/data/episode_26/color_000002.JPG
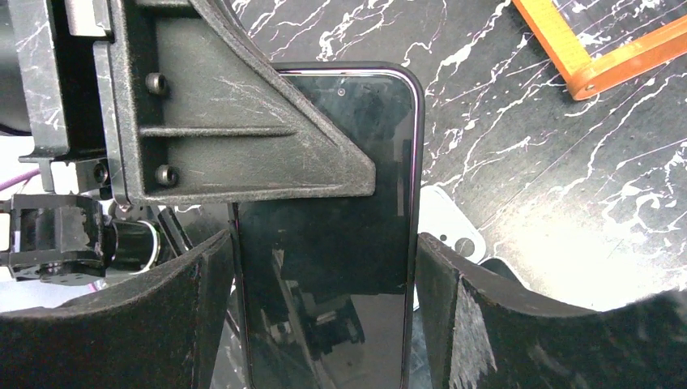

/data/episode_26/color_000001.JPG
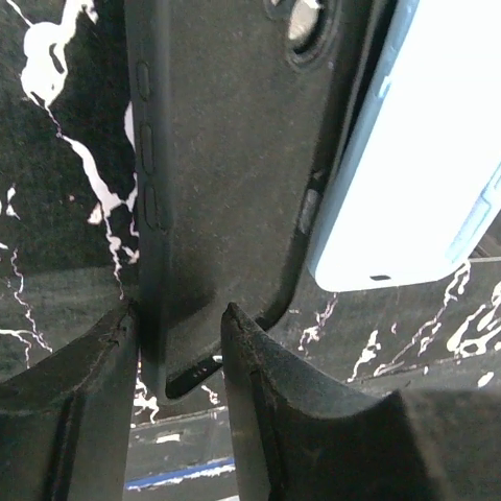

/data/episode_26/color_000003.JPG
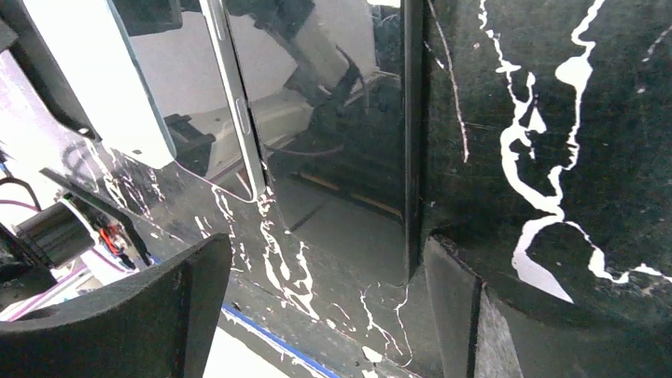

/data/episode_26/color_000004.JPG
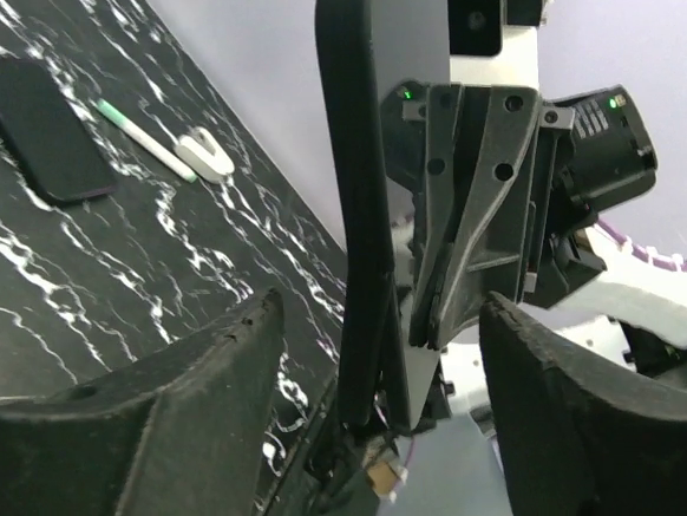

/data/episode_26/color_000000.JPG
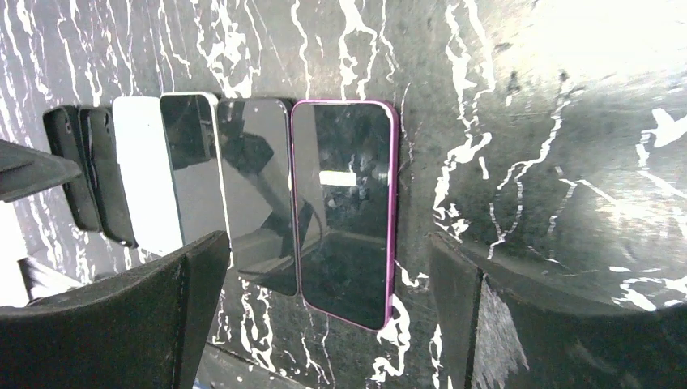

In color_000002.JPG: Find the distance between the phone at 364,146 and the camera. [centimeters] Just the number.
13.0

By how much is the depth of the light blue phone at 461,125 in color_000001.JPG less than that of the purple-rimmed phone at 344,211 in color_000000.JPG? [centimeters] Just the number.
6.5

